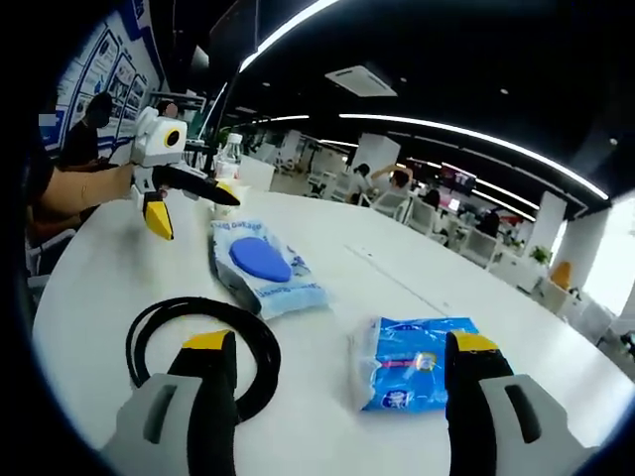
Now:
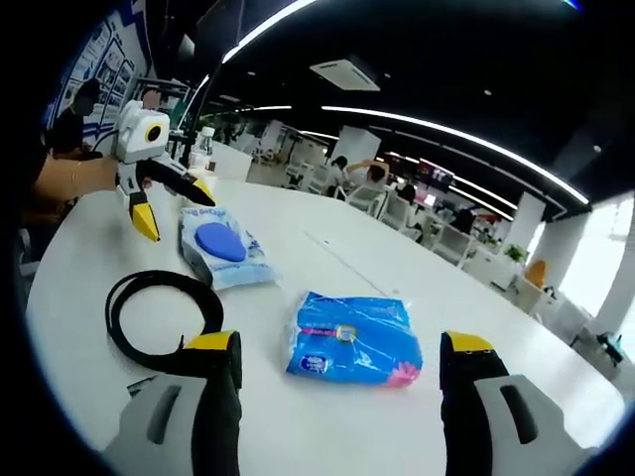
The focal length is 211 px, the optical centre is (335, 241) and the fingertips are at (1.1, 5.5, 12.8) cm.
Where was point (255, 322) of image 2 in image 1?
[314, 354]
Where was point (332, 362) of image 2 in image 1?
[413, 394]
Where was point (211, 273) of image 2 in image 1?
[258, 299]
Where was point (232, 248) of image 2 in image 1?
[275, 266]
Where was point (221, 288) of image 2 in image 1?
[271, 317]
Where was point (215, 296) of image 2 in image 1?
[265, 326]
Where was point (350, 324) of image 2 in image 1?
[430, 351]
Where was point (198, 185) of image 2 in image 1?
[223, 188]
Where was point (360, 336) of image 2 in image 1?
[439, 362]
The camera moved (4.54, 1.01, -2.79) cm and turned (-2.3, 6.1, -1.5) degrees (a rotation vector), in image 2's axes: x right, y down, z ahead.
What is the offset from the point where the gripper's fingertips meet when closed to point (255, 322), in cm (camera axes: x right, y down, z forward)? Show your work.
Same point in image 1: (314, 354)
Lens distortion: too large to triangulate
Depth ≈ 20.3 cm
Right of the camera ≈ -8.7 cm
Down from the camera ≈ 8.7 cm
From the fingertips = (right, down, depth) - fingertips = (-8.7, 8.7, 20.3) - (1.1, 5.5, 12.8) = (-9.8, 3.2, 7.5) cm
Between the fingers? no
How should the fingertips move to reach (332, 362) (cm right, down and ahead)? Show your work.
Same point in image 1: (413, 394)
Lens distortion: too large to triangulate
Depth ≈ 16.1 cm
Right of the camera ≈ -0.3 cm
Down from the camera ≈ 10.5 cm
From the fingertips = (right, down, depth) - fingertips = (-0.3, 10.5, 16.1) - (1.1, 5.5, 12.8) = (-1.4, 5.0, 3.3) cm
Between the fingers? no
